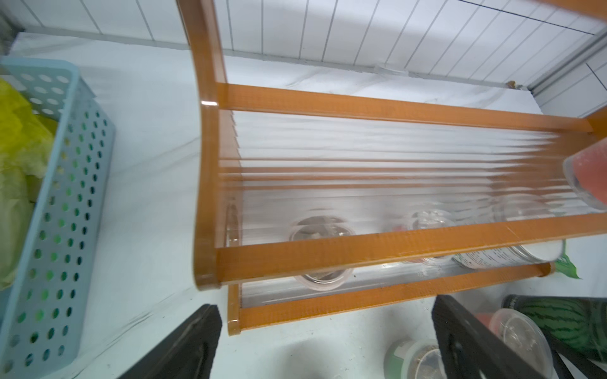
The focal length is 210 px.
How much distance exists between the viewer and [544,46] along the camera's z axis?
0.499 meters

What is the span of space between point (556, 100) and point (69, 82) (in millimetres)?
982

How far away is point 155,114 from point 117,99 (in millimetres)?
56

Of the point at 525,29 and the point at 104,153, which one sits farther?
the point at 525,29

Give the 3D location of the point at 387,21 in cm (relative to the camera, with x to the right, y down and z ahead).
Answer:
(15.0, -30.3, 40.9)

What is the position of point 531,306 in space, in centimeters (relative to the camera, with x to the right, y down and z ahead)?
(32.5, 16.2, 30.9)

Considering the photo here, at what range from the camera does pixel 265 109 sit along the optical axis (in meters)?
0.166

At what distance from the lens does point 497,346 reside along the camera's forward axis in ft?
0.218

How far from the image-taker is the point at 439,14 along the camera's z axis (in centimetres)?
41.7

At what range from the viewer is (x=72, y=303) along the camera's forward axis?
20.4 cm

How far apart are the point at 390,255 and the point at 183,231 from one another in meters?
0.250

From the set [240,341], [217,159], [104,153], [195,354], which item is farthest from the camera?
[104,153]

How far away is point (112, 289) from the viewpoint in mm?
232

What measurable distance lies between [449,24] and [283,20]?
0.343 metres

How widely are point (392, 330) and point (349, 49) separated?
48.3 centimetres

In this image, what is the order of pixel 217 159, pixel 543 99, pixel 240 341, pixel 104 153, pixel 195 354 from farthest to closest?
pixel 543 99, pixel 104 153, pixel 240 341, pixel 217 159, pixel 195 354

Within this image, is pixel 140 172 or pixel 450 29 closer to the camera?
pixel 140 172

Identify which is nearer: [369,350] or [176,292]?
[176,292]

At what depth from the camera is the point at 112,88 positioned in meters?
0.320

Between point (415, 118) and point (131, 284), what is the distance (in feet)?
1.120

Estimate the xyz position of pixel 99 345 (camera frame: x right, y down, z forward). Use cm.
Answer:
(-21.1, 14.8, 21.3)

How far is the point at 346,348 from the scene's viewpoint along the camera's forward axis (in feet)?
0.873

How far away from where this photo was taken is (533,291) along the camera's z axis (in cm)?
36.6
